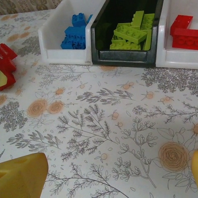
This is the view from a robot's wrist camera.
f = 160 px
How far do the arm's fingertips sit from the bins near (124, 57)? Roughly is fine. Spell it out. twenty-two centimetres
